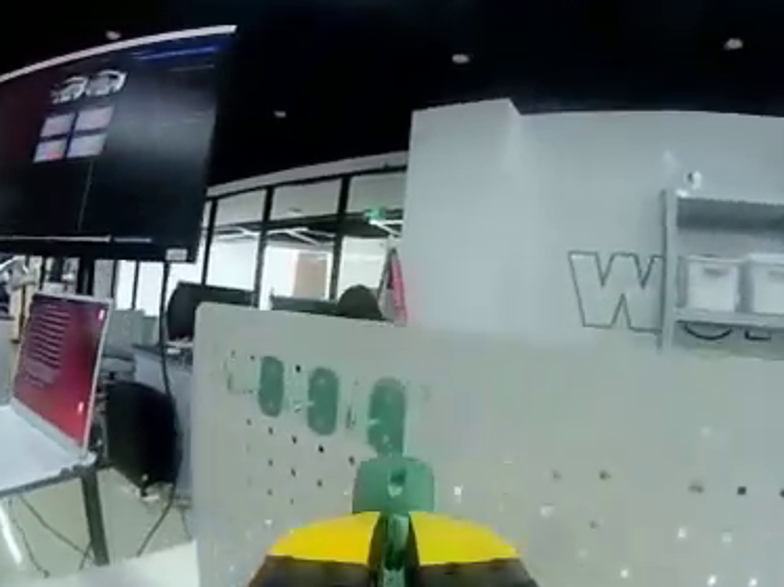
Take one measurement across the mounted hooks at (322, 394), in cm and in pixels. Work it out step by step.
Actual size ≈ 4.6 cm
Edges: (322, 367), (322, 435)
Apparent size = 435 - 367 = 68 px
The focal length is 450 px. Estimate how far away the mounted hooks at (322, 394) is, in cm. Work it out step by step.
Distance = focal length · actual size / apparent size = 450 · 4.6 / 68 = 30.4 cm
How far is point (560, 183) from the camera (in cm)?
258.5
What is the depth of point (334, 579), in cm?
6.9
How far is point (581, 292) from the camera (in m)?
2.465
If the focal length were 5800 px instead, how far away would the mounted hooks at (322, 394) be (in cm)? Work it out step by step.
Distance = focal length · actual size / apparent size = 5800 · 4.6 / 68 = 392.4 cm
